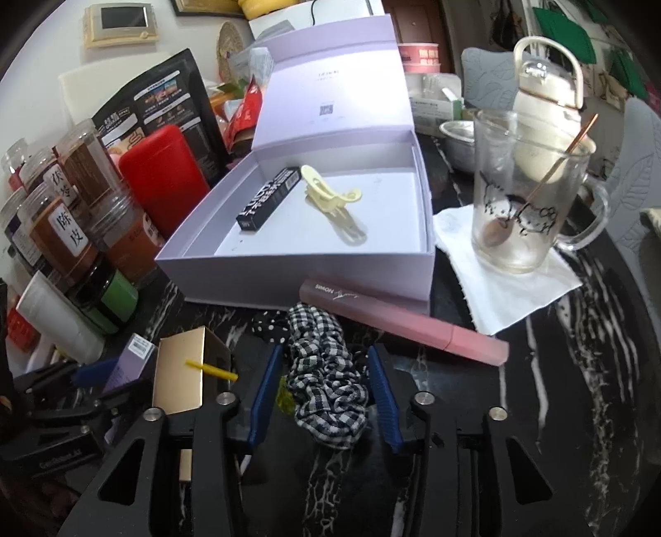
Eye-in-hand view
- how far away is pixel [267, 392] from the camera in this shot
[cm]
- 8.4 cm
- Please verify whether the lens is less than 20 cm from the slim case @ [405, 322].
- yes
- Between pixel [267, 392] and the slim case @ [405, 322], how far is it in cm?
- 8.2 cm
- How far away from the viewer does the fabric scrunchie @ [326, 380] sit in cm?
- 10.2 cm
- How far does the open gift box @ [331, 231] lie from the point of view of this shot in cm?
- 23.4 cm
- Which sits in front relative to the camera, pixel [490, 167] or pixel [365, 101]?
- pixel [490, 167]
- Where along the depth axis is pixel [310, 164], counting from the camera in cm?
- 31.4 cm
